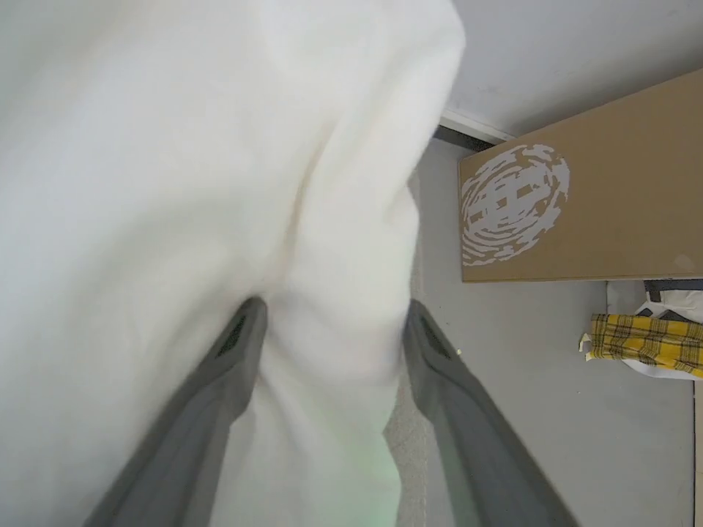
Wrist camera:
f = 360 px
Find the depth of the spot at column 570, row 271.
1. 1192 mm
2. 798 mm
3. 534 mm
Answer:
3
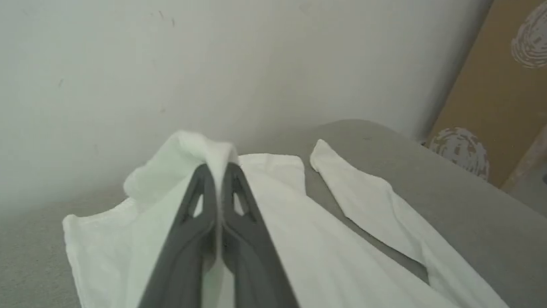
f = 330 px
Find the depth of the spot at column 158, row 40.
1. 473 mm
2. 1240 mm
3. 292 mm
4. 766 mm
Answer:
1
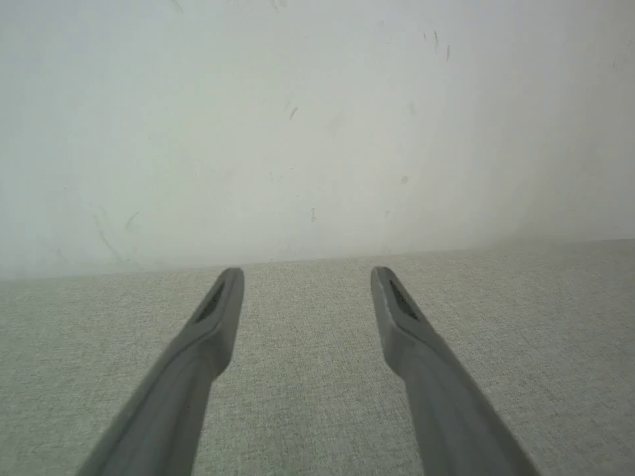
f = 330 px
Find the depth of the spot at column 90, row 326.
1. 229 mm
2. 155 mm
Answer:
1
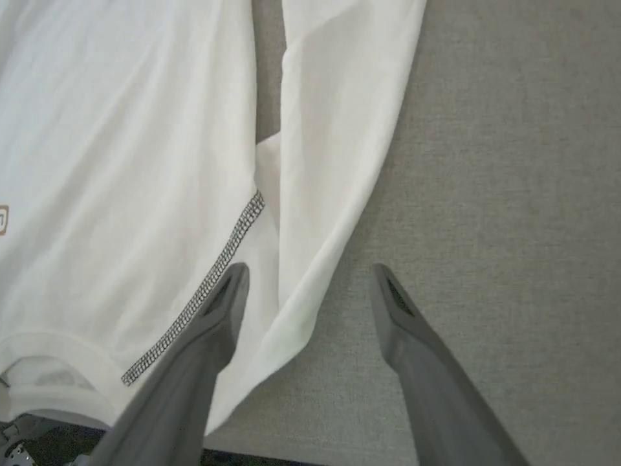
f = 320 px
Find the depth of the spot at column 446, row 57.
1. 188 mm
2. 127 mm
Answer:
1
